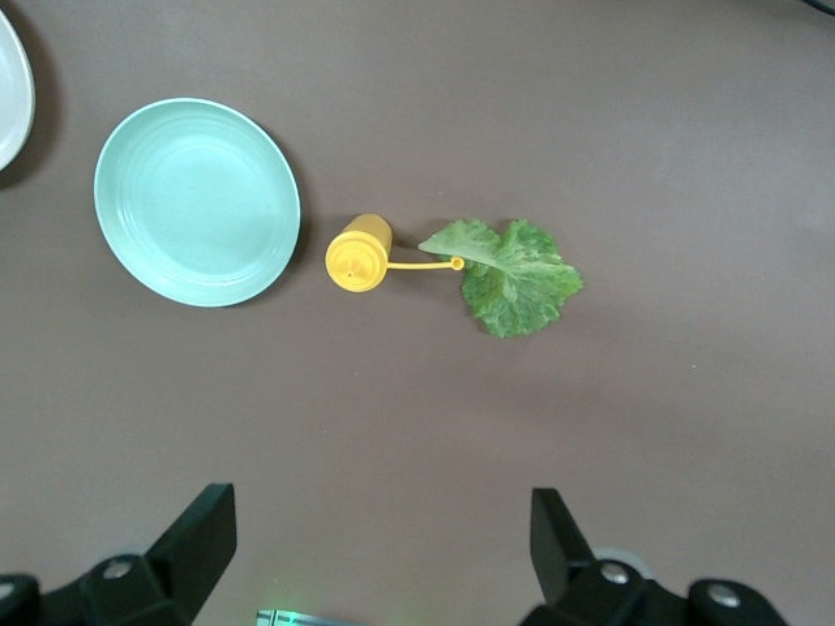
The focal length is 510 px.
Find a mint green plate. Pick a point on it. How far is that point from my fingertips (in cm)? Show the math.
Where the fingertips would meet: pixel (387, 498), depth ≈ 16.4 cm
Mint green plate: pixel (198, 211), depth ≈ 50.7 cm
Forward = object depth - fingertip depth = 50.7 - 16.4 = 34.3 cm
Right of the fingertips ≈ -21.3 cm
Down from the fingertips ≈ -16.4 cm
Total distance = √(forward² + right² + down²) = √(34.3² + (-21.3)² + (-16.4)²) = 43.6 cm
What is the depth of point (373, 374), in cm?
56.7
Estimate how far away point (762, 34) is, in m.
0.468
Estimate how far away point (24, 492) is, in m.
0.610
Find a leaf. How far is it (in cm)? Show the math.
Location: (517, 283)
Edges: (468, 221), (550, 322)
Size in pixels = √((550 - 468)² + (322 - 221)²) = 130 px
Actual size ≈ 14.0 cm
Distance from the camera = focal length · actual size / size in pixels = 510 · 14.0 / 130 = 54.9 cm
